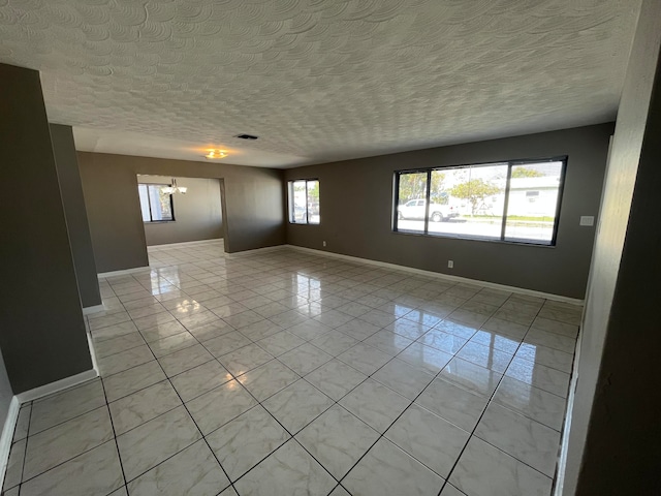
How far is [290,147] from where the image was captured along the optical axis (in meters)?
4.48

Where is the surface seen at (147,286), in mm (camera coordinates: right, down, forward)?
(-3264, 690, 4629)

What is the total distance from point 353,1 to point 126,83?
1.87m

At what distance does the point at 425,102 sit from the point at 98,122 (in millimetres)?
3629

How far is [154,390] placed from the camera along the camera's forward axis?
207 cm

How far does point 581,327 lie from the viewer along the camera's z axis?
2656 millimetres

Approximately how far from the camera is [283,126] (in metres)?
3.25

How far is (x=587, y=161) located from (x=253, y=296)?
4.90m

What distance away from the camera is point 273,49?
1604 millimetres

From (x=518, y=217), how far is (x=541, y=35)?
3.02m

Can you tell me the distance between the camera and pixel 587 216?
337 centimetres

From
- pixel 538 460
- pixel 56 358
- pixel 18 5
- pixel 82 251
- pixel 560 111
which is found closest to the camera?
pixel 18 5

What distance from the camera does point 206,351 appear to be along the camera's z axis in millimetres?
2598

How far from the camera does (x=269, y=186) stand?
7418mm

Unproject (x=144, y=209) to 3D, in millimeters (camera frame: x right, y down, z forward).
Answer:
(-5549, -1153, 7738)

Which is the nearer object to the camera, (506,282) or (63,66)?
(63,66)

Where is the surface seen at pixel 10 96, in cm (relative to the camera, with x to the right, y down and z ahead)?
(-220, -104, 179)

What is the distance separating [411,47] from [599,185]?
10.9ft

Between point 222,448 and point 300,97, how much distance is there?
2.73 metres

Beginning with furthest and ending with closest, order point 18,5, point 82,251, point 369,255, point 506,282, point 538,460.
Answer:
1. point 369,255
2. point 506,282
3. point 82,251
4. point 538,460
5. point 18,5

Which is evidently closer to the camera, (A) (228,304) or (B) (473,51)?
(B) (473,51)

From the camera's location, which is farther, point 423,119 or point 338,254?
point 338,254

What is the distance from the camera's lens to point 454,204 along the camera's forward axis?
454cm
